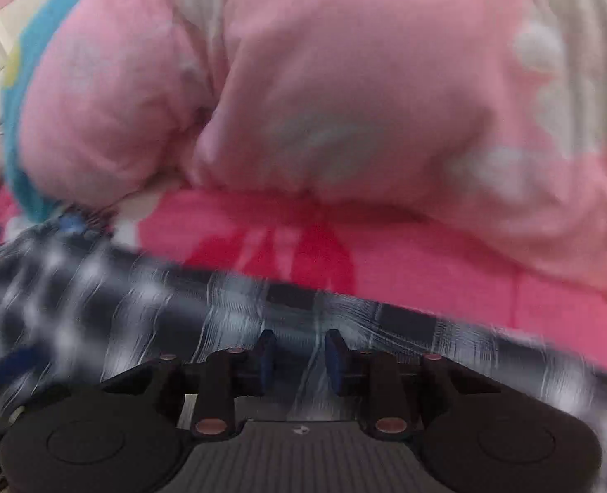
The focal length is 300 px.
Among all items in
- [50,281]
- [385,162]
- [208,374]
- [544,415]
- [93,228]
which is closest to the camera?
[544,415]

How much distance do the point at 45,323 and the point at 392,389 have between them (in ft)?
0.766

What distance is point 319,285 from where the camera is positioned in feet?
0.517

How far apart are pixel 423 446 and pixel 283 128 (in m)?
0.105

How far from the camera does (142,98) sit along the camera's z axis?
13.7 centimetres

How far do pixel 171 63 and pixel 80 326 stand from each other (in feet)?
0.553

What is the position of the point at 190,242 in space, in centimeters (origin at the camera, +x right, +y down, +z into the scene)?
(-7.1, -0.3, 18.7)

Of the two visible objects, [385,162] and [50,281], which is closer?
[385,162]

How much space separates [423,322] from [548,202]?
0.080m

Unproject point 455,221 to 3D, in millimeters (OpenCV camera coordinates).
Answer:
(66, -12, 124)

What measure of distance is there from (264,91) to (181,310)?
122 millimetres

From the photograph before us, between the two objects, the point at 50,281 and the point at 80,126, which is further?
the point at 50,281

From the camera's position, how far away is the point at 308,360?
0.136 metres

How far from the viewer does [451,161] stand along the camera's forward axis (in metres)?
0.098

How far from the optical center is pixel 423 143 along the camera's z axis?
0.311 feet

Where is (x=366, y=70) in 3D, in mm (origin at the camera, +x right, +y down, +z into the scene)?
(19, -53, 81)

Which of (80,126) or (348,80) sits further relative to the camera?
(80,126)

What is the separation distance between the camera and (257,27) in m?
0.080

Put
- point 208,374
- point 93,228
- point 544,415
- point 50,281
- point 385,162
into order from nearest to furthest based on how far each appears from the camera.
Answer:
1. point 544,415
2. point 208,374
3. point 385,162
4. point 50,281
5. point 93,228

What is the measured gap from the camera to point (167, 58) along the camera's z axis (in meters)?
0.125

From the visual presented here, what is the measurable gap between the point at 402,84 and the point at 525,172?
58mm

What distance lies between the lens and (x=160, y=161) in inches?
7.35

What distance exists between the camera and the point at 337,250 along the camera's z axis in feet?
0.545
